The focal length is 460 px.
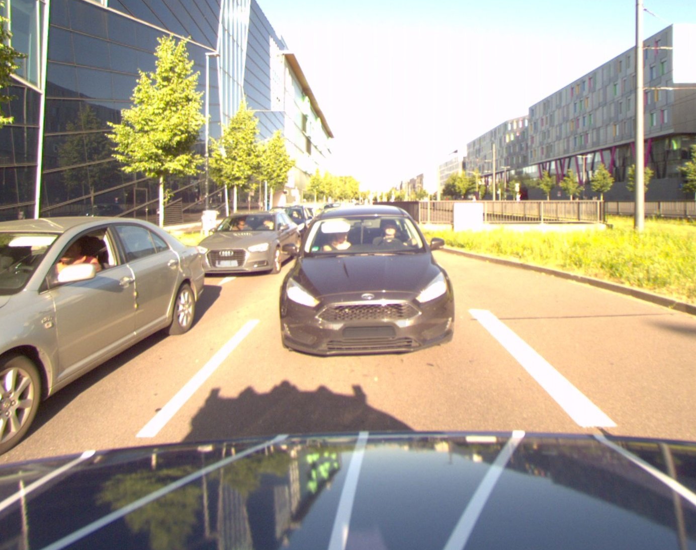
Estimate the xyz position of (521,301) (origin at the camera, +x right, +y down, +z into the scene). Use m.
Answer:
(2.82, 0.40, 7.45)

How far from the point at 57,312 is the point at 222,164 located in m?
23.5

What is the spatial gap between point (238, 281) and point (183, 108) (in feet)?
30.0

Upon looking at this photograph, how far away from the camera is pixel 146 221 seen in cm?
2473

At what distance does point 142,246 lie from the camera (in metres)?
5.19

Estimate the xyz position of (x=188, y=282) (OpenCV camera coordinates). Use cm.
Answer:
(-199, 6, 594)

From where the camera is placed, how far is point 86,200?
764 inches

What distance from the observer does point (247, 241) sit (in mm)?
10044

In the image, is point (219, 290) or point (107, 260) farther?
point (219, 290)

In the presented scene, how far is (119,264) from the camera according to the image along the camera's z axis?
17.6ft

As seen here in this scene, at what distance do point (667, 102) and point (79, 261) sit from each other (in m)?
82.9

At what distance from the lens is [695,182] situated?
46.6 m

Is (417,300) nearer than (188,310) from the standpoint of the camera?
Yes

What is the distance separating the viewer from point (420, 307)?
433cm

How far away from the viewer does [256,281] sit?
10.3m

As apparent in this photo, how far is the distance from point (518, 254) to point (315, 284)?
8635 mm

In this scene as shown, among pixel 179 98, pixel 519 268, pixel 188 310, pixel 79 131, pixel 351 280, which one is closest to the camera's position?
pixel 351 280

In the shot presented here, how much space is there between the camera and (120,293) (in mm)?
4448

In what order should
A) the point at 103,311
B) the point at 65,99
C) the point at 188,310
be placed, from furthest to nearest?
the point at 65,99 > the point at 188,310 > the point at 103,311

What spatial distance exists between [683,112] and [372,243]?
258 ft

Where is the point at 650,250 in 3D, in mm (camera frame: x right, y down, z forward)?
(8279, -693, 12198)

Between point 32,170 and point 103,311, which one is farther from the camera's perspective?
point 32,170

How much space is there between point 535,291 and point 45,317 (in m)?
7.28
